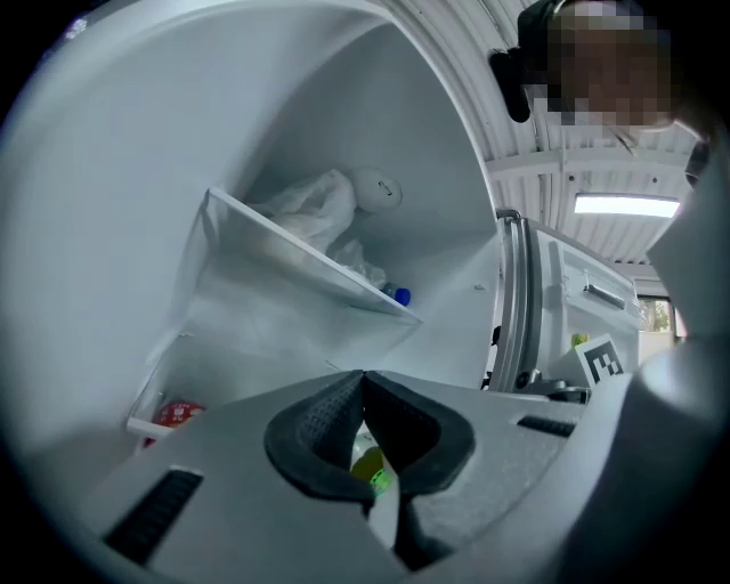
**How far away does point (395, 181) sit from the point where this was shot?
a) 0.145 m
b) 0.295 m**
b)

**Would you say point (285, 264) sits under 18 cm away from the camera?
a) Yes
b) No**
b)

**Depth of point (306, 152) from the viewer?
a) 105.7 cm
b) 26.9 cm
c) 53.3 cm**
b)

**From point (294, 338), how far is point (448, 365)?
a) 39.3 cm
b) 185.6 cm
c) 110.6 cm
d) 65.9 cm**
a)

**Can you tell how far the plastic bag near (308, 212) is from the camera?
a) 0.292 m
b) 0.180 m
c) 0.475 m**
a)

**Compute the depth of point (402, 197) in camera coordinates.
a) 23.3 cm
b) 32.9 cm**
b)

